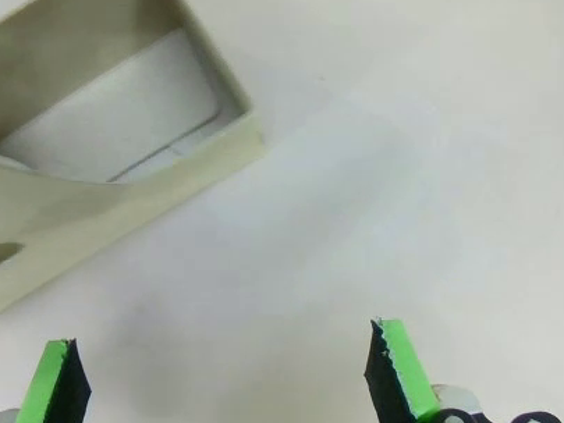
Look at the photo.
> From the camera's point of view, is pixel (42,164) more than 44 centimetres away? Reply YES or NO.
NO
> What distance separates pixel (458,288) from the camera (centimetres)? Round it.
25 centimetres
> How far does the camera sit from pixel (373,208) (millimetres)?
250 millimetres
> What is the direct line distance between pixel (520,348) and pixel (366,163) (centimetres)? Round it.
13 centimetres
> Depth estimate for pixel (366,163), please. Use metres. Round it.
0.25 metres
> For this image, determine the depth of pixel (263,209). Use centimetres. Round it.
25 centimetres
